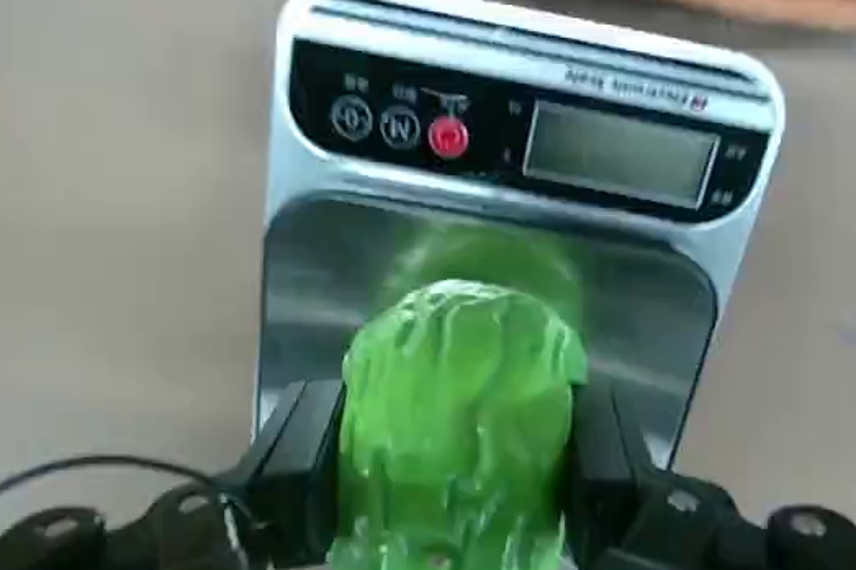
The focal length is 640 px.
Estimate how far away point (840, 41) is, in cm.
19.0
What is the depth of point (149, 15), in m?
0.196
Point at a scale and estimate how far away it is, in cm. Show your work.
Position in the image: (573, 161)
Edge pixels: (267, 197), (745, 244)
Apparent size = √((745 - 267)² + (244 - 197)²) = 480 px
True size ≈ 14.7 cm
Depth = focal length × true size / apparent size = 640 × 14.7 / 480 = 19.6 cm
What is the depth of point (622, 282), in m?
0.193
